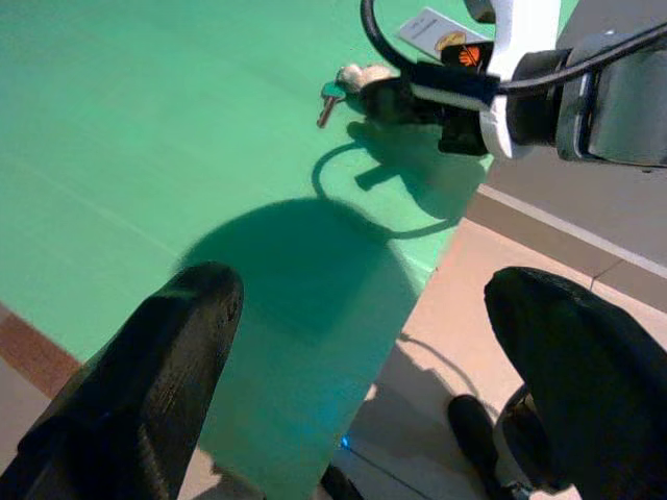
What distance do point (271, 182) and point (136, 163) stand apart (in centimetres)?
8.9

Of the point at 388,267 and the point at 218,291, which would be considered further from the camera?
the point at 388,267

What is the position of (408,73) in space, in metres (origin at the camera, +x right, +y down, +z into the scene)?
(0.028, -0.075, 0.177)

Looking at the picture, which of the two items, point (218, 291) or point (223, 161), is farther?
point (223, 161)

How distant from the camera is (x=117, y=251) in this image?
242 millimetres

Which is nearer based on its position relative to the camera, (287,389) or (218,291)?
(218,291)

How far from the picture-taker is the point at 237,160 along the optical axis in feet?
0.91

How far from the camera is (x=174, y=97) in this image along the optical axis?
0.30m

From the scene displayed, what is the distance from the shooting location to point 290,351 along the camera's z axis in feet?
0.74

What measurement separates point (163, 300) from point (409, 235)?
20.4 centimetres

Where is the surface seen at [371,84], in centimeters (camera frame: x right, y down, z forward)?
(2.1, -10.9, 27.6)

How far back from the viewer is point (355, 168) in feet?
0.93

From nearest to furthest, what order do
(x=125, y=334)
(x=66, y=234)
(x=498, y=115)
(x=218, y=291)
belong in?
1. (x=125, y=334)
2. (x=218, y=291)
3. (x=498, y=115)
4. (x=66, y=234)

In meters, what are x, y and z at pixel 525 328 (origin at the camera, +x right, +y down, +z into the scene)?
(0.039, 0.016, 0.088)

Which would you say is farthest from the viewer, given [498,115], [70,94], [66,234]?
[70,94]

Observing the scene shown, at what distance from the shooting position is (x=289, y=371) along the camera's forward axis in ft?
0.73

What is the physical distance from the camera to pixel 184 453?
0.07 m

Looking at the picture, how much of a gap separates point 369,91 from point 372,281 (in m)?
0.13

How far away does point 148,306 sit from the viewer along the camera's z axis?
0.07 meters

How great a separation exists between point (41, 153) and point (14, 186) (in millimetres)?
28

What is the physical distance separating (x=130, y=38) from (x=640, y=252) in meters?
0.89

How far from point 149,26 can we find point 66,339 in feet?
0.83

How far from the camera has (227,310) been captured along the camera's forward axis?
95mm
